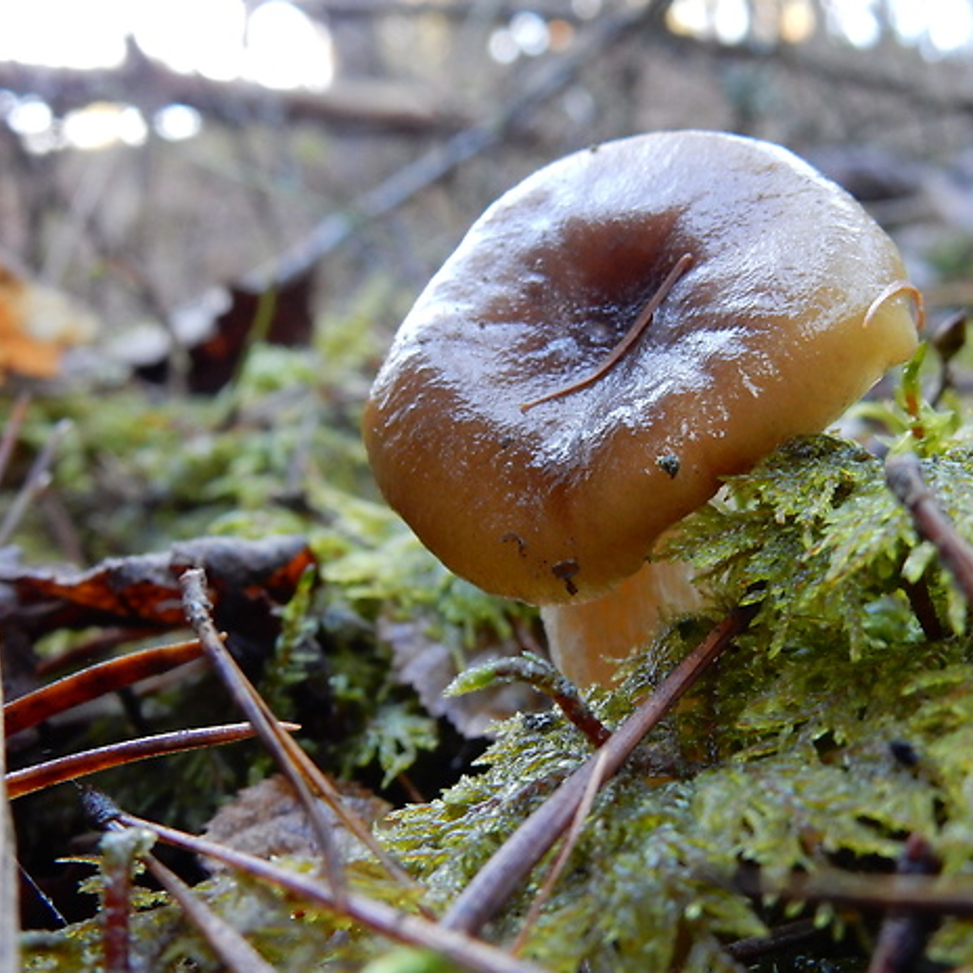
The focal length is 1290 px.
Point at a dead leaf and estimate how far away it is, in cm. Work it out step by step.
Position in the image: (160, 584)
Endpoints: (17, 601), (310, 563)
Apparent size = sqrt((310 - 17)^2 + (601 - 563)^2) = 295 px
True size ≈ 2.8 cm
Distance = focal length * true size / apparent size = 1290 * 2.8 / 295 = 12.2 cm
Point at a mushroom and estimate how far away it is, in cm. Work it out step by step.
Position in the image: (624, 371)
Endpoints: (432, 547), (829, 183)
Apparent size = sqrt((829 - 432)^2 + (547 - 183)^2) = 539 px
True size ≈ 4.3 cm
Distance = focal length * true size / apparent size = 1290 * 4.3 / 539 = 10.3 cm
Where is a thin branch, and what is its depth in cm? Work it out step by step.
Position in the image: (580, 781)
Endpoints: (450, 928), (752, 605)
Apparent size = sqrt((752 - 450)^2 + (928 - 605)^2) = 442 px
True size ≈ 2.8 cm
Distance = focal length * true size / apparent size = 1290 * 2.8 / 442 = 8.2 cm
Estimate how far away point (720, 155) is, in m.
0.11
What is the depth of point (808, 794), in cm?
8.0
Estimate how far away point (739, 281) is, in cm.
10.0
